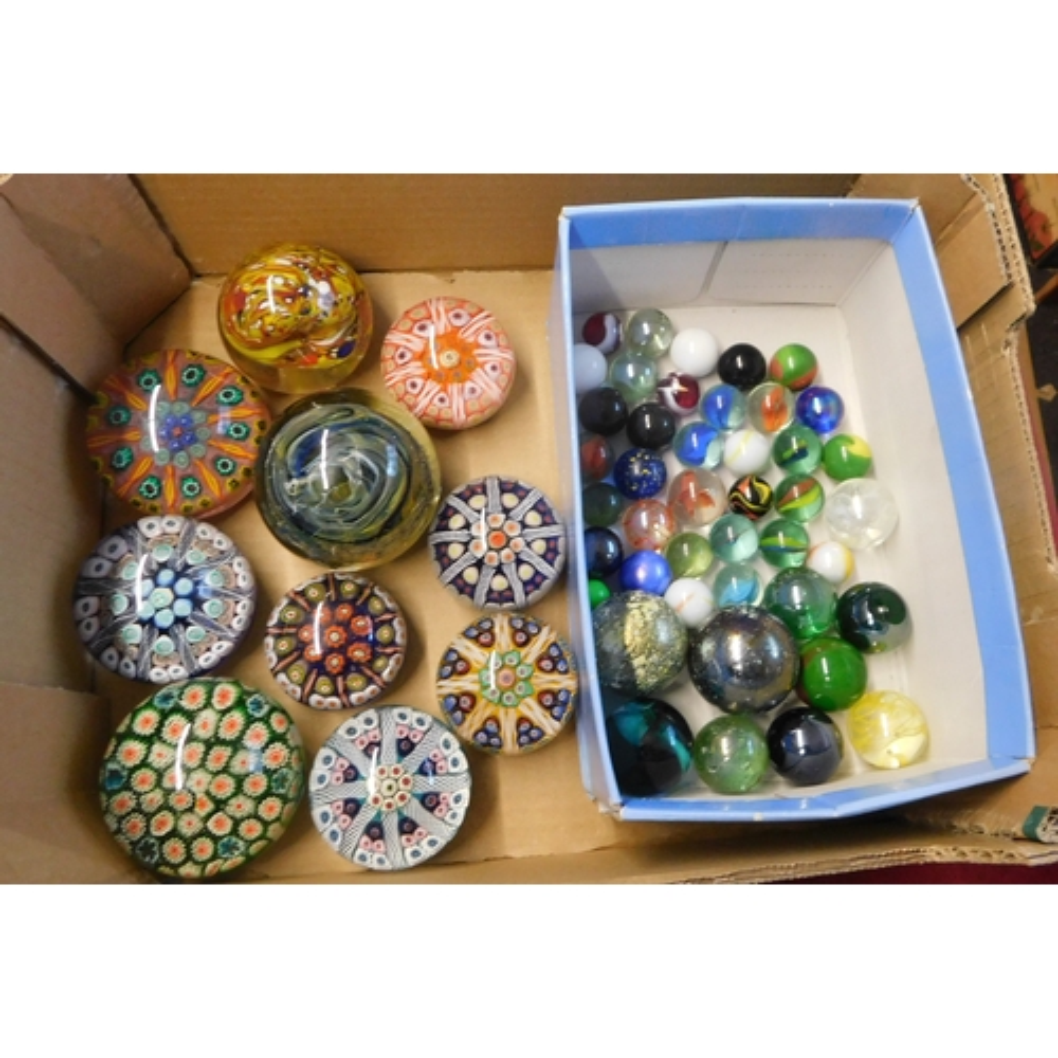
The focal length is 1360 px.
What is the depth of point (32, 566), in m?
0.41
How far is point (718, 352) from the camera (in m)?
0.47
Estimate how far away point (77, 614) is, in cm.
42.6
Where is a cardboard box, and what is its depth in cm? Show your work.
Pixel: (913, 445)
Edge pixels: (743, 199), (929, 796)
Size in pixels = sqrt((929 - 743)^2 + (796 - 199)^2) = 625 px
Physical size: about 20.0 cm
Depth = focal length * physical size / size in pixels = 1360 * 20.0 / 625 = 43.5 cm
